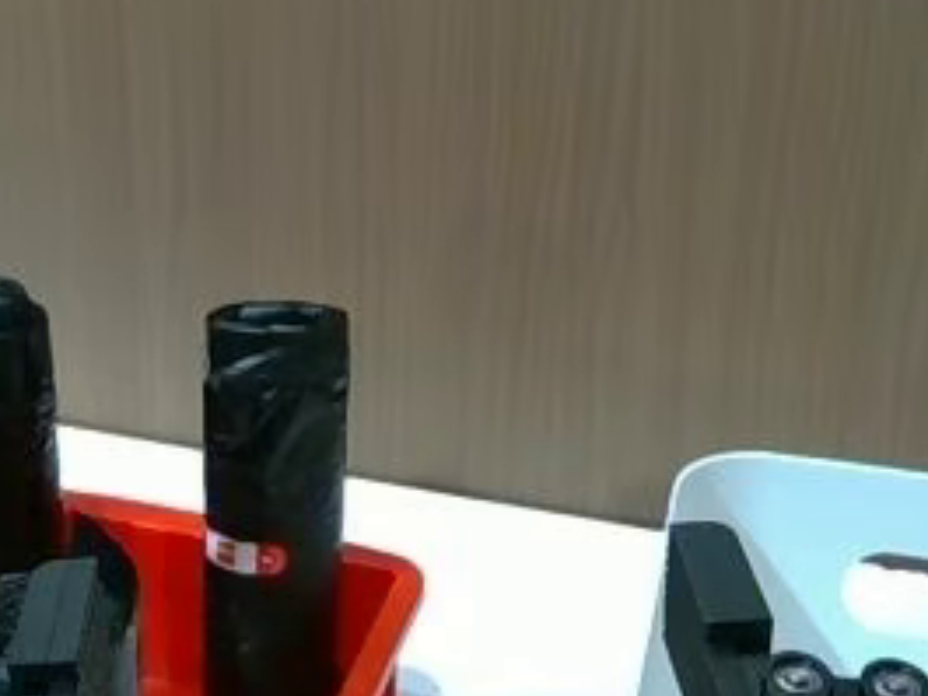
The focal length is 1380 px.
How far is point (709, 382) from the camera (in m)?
0.591
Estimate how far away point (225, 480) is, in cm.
42.8
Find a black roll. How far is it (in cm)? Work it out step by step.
Pixel: (278, 361)
Edge pixels: (208, 549), (338, 554)
Apparent span = √((338 - 208)² + (554 - 549)²) = 130 px
Real span ≈ 4.1 cm
Distance from the camera = focal length × real span / apparent span = 1380 × 4.1 / 130 = 43.5 cm
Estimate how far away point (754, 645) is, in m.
0.146
